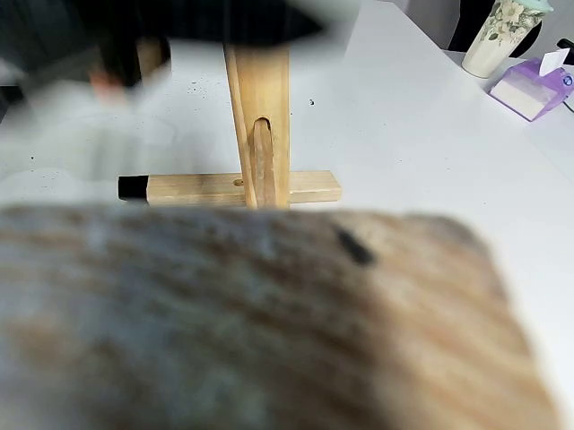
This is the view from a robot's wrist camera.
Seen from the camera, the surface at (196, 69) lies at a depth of 44.3cm.
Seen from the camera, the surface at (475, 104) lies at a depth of 50.4cm.
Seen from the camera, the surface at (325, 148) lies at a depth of 38.3cm.
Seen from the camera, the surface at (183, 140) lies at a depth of 35.4cm.
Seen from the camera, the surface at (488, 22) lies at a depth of 51.2cm.
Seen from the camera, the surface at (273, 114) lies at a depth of 16.5cm.
